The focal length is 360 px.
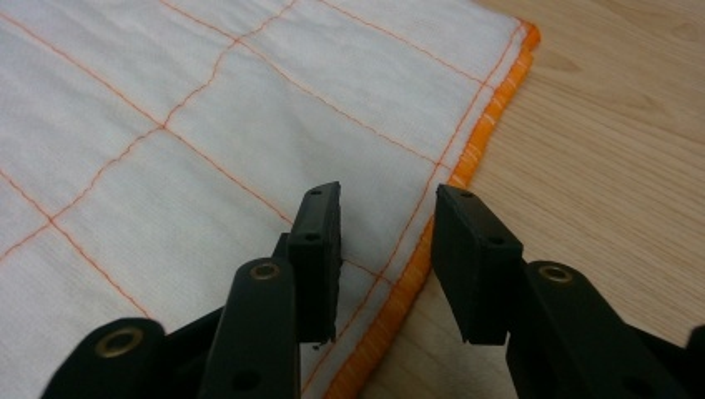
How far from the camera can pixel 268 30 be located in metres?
0.151

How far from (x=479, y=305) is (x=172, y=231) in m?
0.090

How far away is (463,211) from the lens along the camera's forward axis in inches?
3.18

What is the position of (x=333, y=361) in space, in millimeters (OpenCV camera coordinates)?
(-5, 44, 98)

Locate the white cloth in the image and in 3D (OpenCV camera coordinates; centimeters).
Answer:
[207, 107], at (-5.3, -3.4, 13.2)

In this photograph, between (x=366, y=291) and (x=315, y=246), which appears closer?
(x=315, y=246)

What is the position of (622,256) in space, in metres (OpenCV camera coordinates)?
(0.089, 0.019, 0.118)

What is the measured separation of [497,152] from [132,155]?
128 millimetres

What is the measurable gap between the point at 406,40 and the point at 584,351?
13.8cm

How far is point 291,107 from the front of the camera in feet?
0.442

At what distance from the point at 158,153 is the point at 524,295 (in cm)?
11.7

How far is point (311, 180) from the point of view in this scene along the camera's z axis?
12.2 cm

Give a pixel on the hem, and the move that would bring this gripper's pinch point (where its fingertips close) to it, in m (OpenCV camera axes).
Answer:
(478, 132), offset (0.039, -0.032, 0.023)

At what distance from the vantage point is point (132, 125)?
0.126 meters

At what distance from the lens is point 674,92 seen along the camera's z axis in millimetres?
154

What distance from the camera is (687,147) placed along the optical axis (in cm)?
14.1

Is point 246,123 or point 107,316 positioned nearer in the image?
point 107,316

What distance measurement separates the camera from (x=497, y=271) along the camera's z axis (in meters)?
0.070
